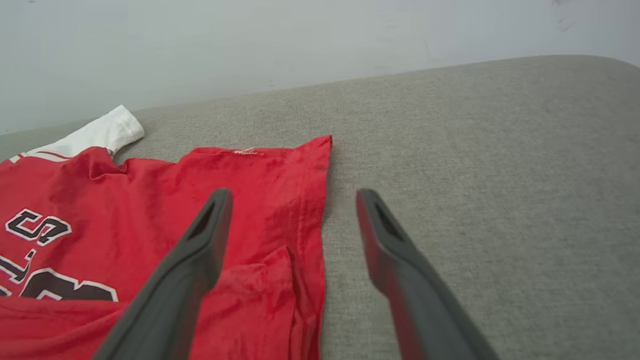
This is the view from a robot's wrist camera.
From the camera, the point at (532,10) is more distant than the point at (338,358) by 335 millimeters.
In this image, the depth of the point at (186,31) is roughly 506 millimeters.
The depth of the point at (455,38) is 516 millimeters.
